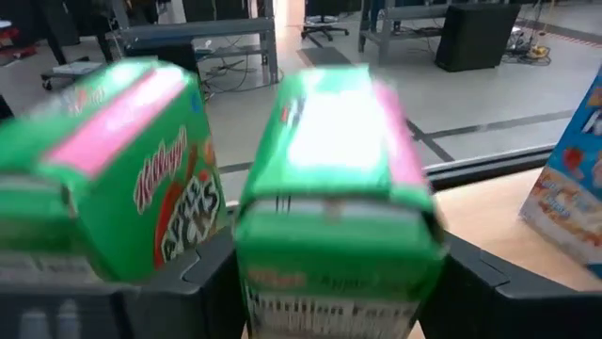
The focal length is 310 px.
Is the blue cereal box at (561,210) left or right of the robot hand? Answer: Right
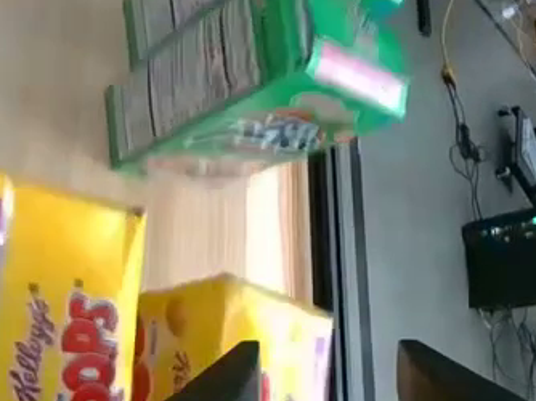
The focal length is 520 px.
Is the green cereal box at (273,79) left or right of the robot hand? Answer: Left
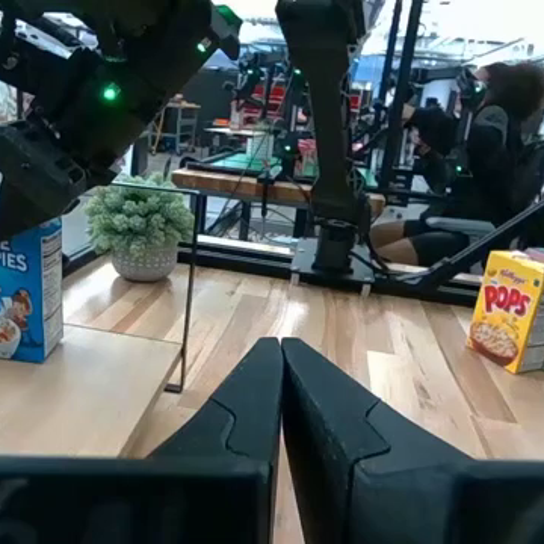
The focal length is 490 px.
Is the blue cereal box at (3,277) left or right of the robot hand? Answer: Left
